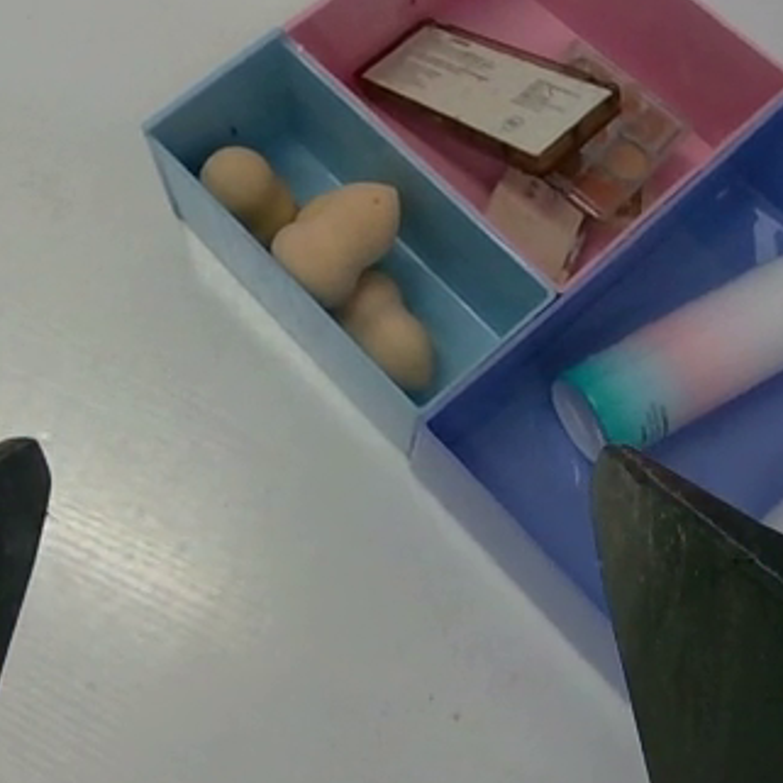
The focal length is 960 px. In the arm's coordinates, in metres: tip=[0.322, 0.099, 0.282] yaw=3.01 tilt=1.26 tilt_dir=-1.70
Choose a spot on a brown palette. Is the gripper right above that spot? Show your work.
Brown palette: at (489, 93)
Where the gripper would land: (341, 635)
Offset right in the image ≈ 0.064 m
Offset up in the image ≈ 0.226 m
Image right, in the arm's axes = (cos(yaw), sin(yaw)) = (cos(3.01), sin(3.01)) = (-0.991, 0.131)
Image up, in the arm's axes = (-sin(yaw), cos(yaw)) = (-0.131, -0.991)
Move = offset right × image right + offset up × image up = 0.064 × (-0.991, 0.131) + 0.226 × (-0.131, -0.991) = (-0.093, -0.216) m
New position = tip + move = (0.322, 0.099) + (-0.093, -0.216) = (0.229, -0.117) m
Length of the move = √((-0.093)² + (-0.216)²) = 0.235 m
Lined up (within 0.02 m)? 0.235 ≥ 0.02, so no
